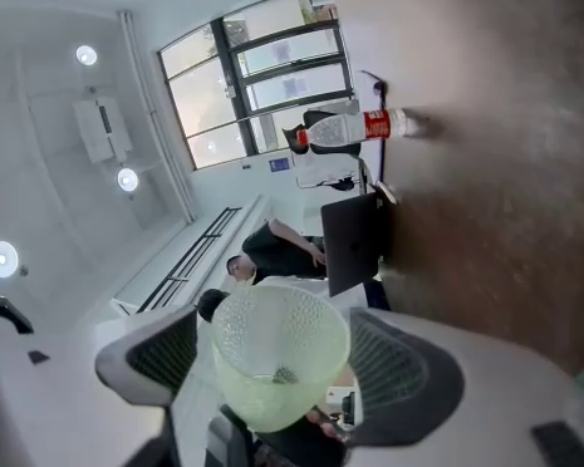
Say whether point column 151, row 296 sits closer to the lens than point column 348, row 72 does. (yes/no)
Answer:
Yes.
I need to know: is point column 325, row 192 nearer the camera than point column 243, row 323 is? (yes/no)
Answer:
No.
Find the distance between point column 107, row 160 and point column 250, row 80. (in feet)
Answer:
12 feet.
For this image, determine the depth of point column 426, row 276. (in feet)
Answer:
1 foot.
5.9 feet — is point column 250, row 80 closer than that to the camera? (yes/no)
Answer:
No.
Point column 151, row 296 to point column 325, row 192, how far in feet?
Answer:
13 feet.
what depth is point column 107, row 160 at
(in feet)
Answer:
9 feet.
